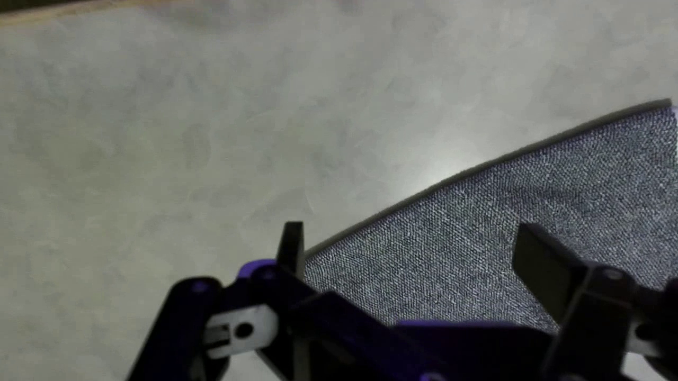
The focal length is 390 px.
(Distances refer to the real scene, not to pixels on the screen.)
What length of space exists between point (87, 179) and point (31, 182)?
0.217ft

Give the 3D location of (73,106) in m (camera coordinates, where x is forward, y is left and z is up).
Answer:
(0.396, 0.271, 0.087)

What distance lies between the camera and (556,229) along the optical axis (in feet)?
1.249

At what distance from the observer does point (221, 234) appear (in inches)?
16.91

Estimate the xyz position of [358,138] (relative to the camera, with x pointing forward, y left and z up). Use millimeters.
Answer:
(383, -18, 53)

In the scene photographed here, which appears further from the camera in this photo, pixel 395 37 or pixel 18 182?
pixel 18 182

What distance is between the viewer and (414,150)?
382 millimetres

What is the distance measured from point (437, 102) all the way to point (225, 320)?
310 millimetres

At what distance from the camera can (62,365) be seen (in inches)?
20.16

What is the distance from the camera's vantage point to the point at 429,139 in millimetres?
378

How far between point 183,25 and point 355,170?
212 millimetres

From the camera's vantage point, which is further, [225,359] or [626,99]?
[626,99]

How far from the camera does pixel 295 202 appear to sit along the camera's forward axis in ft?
1.346

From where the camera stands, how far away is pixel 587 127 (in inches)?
14.48

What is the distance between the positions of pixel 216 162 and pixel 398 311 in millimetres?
256

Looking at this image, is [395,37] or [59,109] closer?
[395,37]

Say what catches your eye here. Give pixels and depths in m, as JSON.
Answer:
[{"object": "towel", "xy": [471, 233], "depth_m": 0.397}]

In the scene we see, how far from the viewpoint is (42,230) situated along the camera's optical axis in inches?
17.55
